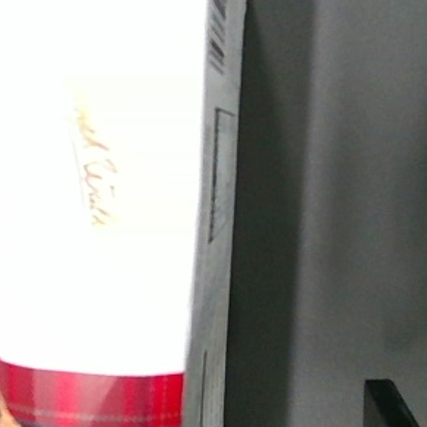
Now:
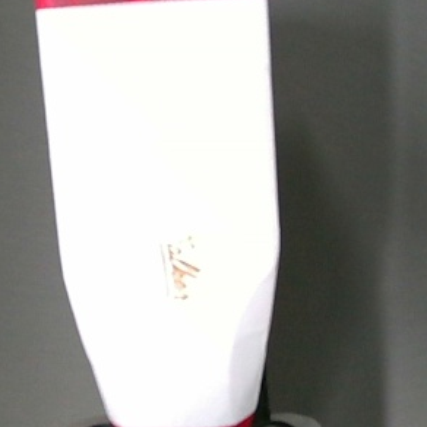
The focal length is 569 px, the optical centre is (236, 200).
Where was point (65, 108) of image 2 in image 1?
moved
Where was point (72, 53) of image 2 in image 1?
moved
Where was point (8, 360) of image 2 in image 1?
out of view
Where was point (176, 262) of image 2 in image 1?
moved
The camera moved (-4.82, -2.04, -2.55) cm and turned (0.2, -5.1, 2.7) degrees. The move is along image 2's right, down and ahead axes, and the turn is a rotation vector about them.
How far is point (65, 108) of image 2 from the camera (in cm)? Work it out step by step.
Match in image 1: it moved, so can't triangulate
Depth: about 9.9 cm
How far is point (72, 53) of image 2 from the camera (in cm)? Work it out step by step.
Match in image 1: it moved, so can't triangulate
Depth: about 9.7 cm
